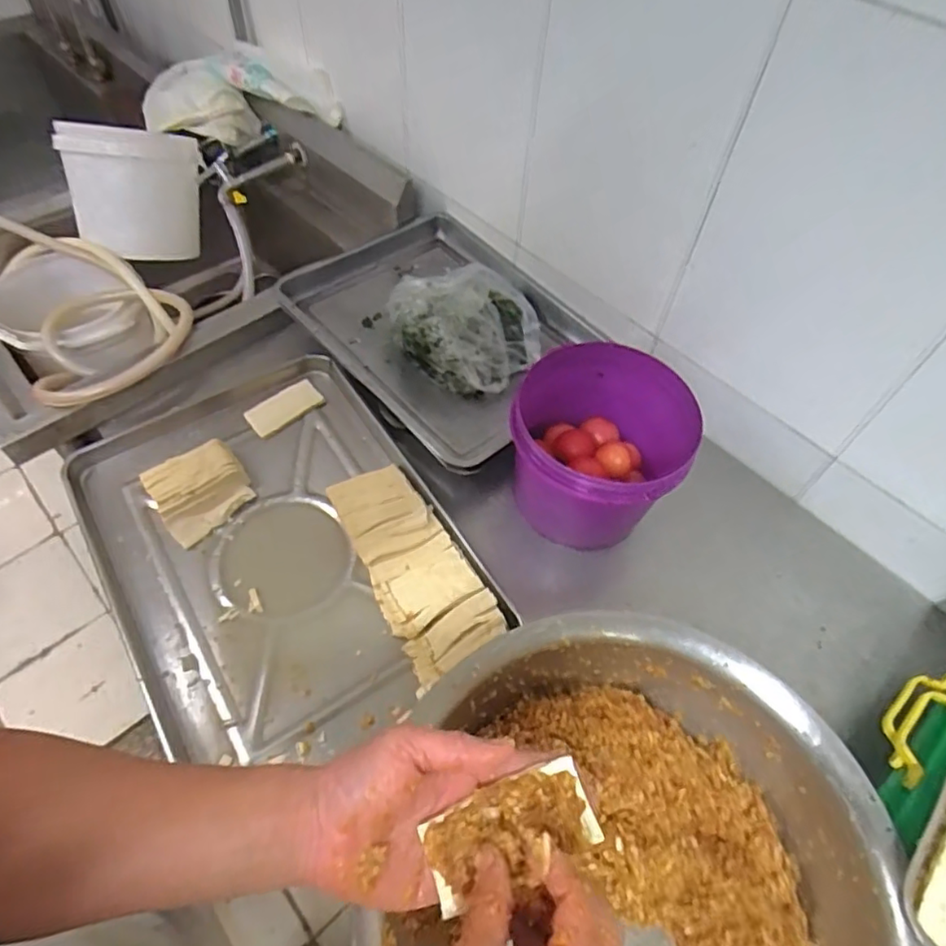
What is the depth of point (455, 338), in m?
0.915
